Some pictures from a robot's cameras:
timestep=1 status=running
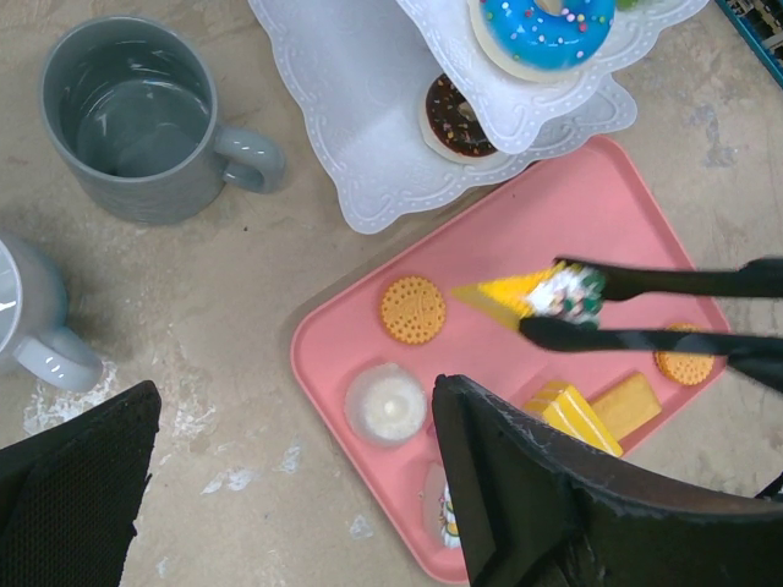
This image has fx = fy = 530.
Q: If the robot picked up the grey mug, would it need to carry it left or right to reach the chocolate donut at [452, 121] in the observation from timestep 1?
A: right
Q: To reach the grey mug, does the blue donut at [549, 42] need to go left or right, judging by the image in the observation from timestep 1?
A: left
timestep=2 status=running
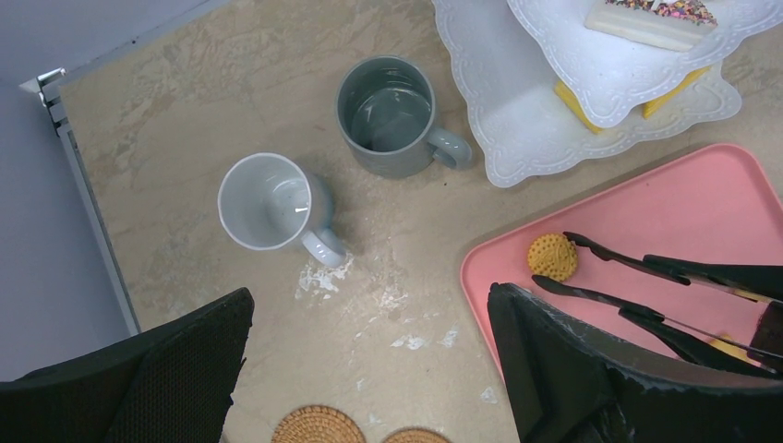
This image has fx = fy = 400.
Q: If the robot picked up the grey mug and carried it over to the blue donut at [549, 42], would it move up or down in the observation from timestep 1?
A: up
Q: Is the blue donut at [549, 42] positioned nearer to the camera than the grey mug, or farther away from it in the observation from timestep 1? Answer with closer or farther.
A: closer
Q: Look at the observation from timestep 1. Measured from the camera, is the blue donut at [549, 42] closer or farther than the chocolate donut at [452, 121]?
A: closer
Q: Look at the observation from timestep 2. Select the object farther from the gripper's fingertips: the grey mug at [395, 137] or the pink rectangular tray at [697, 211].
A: pink rectangular tray
